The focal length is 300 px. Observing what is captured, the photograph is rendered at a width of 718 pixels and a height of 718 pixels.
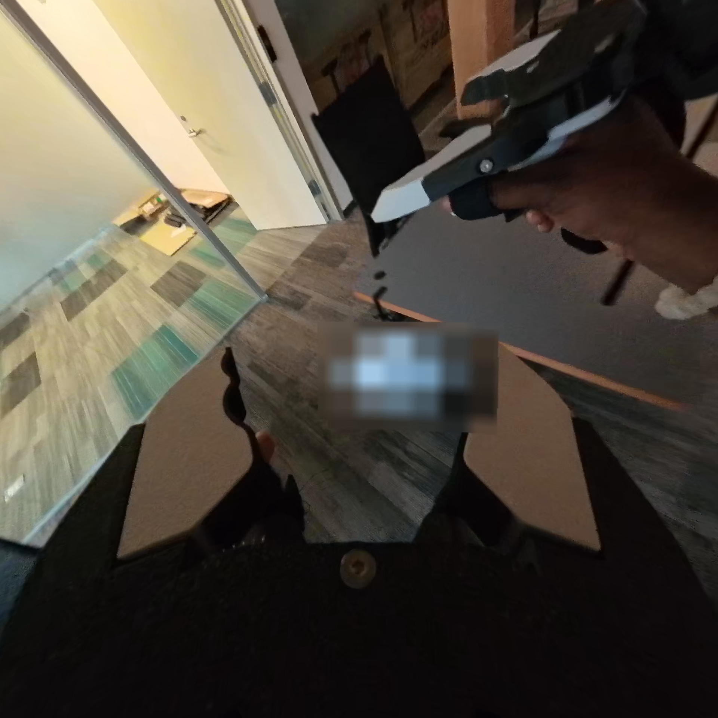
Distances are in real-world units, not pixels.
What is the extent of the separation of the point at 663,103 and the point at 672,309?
0.346 feet

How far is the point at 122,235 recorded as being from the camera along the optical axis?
16.226 ft

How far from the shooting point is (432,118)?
300.1 centimetres

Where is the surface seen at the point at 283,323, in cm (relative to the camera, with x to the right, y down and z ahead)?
(-53.2, -25.2, 212.8)

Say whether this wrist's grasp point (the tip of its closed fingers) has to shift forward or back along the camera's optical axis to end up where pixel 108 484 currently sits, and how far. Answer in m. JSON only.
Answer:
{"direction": "back", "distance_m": 0.076}

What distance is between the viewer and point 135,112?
3.212 meters

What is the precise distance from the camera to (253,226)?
10.626 ft

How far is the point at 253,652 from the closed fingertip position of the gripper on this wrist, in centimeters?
11.5

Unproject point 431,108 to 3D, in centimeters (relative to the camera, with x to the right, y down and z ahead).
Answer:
(74.3, -257.2, 309.5)

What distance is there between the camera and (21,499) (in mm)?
2127

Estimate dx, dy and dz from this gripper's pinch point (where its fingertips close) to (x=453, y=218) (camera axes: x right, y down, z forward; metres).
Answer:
(0.282, -0.412, 0.756)

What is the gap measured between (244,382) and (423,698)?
6.734 feet

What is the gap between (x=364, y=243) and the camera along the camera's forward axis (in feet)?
7.576

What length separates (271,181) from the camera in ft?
8.210

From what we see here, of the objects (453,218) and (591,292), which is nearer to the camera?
(591,292)

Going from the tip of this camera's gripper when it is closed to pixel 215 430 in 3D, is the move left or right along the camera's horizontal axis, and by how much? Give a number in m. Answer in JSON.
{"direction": "left", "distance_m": 0.039}

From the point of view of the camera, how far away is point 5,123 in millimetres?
1269

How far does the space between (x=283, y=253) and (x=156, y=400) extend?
1.558 m

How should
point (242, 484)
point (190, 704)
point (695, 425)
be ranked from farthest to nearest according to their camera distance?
point (695, 425), point (242, 484), point (190, 704)

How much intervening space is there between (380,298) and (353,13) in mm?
2846

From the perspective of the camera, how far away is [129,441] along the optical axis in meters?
0.078

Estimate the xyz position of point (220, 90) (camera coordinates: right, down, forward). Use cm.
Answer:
(-92.8, -179.8, 201.9)

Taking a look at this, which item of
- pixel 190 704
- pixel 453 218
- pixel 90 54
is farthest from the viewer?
pixel 90 54

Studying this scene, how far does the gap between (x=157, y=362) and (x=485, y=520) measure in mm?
2900

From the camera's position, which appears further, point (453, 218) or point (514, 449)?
point (453, 218)

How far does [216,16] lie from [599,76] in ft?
8.261
